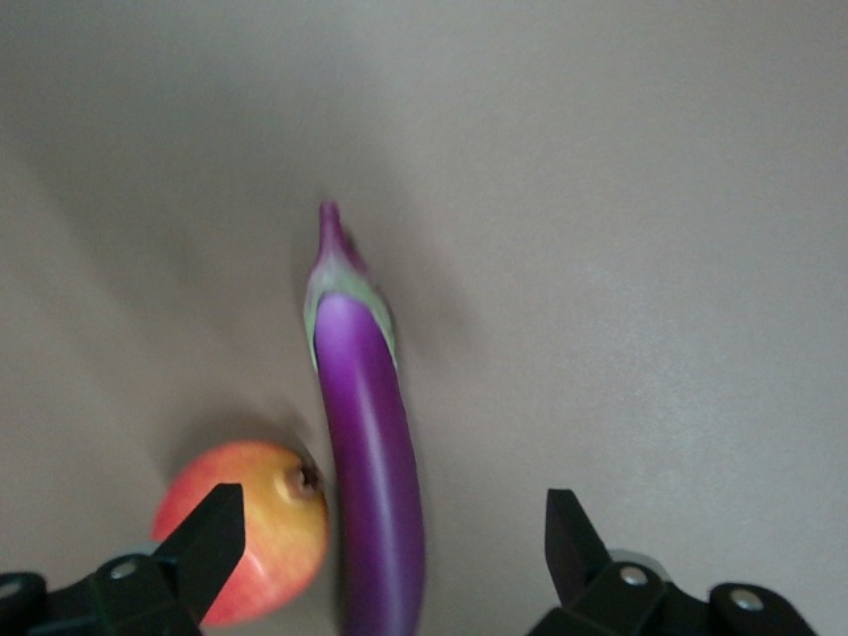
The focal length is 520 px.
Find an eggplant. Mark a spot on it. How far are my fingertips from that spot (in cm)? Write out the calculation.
Where the fingertips would meet: at (395, 517), depth ~ 16.4 cm
Eggplant: at (370, 449), depth ~ 21.8 cm
Ahead = object depth - fingertip depth = 21.8 - 16.4 = 5.4 cm
Right of the fingertips ~ -1.4 cm
Down from the fingertips ~ -0.9 cm
Straight-line distance = sqrt(ahead**2 + right**2 + down**2) = sqrt(5.4**2 + (-1.4)**2 + (-0.9)**2) = 5.7 cm
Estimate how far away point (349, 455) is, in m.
0.221
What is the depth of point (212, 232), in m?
0.247
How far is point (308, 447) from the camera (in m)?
0.265
